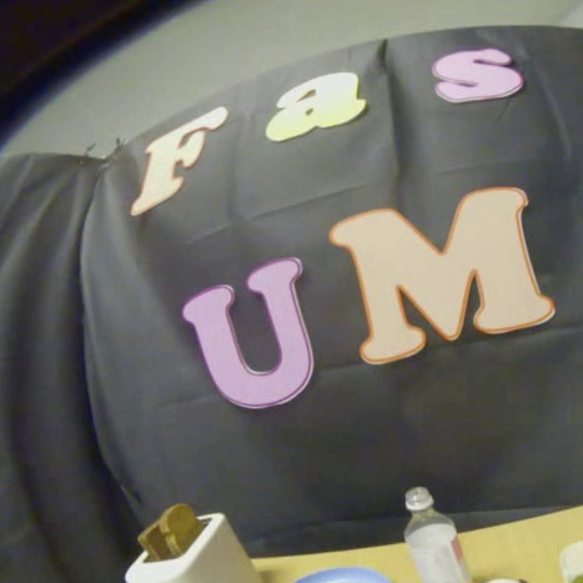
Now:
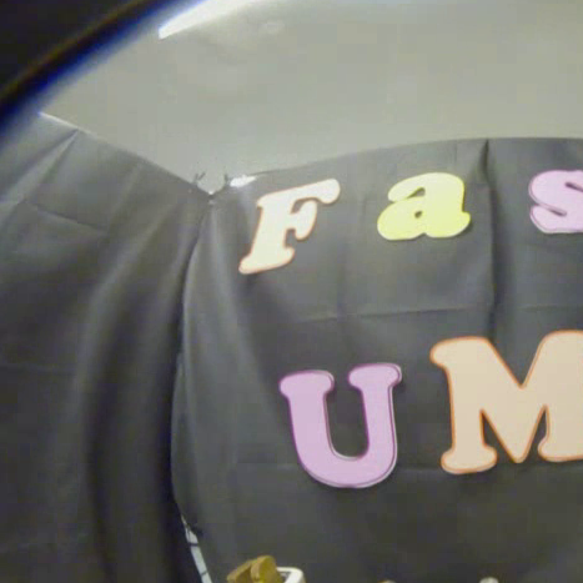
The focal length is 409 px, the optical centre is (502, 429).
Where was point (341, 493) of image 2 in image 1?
[265, 415]
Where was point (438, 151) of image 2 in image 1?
[331, 58]
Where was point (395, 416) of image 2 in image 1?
[302, 313]
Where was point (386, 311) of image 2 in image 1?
[280, 207]
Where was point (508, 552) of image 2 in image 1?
[463, 452]
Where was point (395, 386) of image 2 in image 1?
[297, 280]
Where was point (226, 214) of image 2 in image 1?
[118, 170]
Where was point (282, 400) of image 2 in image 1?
[188, 327]
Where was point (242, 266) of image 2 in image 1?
[133, 209]
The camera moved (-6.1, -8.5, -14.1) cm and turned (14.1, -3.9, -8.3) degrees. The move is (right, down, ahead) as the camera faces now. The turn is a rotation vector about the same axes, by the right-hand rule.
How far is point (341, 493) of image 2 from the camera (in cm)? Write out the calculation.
Match in image 1: (265, 415)
Lens distortion: too large to triangulate
Depth ≈ 89.7 cm
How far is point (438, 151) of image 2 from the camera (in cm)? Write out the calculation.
Match in image 1: (331, 58)
Lens distortion: too large to triangulate
Depth ≈ 92.0 cm
